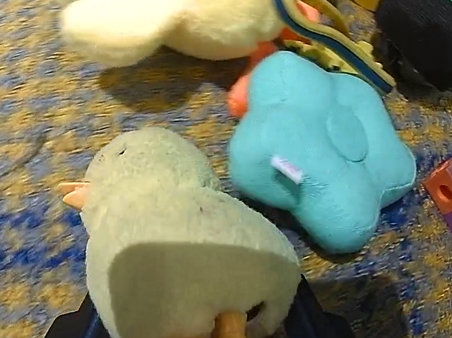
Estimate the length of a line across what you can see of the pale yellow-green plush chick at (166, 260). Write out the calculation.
Actual size ≈ 4.6 cm
Edge pixels: (104, 323), (230, 197)
Size in the image = √((230 - 104)² + (323 - 197)²) = 178 px
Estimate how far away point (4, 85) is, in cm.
14.6
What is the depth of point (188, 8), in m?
0.117
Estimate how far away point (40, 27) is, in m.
0.155
